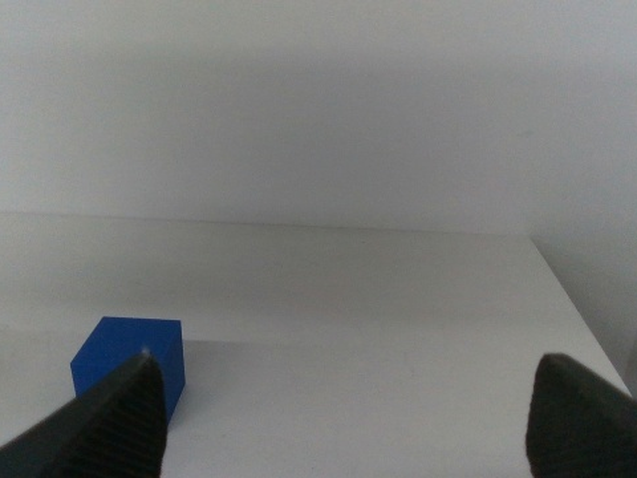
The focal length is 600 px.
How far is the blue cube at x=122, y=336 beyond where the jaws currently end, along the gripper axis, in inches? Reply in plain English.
Along the tool axis, the blue cube at x=122, y=336 sits beyond the tool tip by 8.9 inches.
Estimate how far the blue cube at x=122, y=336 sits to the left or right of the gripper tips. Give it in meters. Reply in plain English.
I need to move sideways to line up with the blue cube at x=122, y=336, and the move is 0.125 meters to the left.
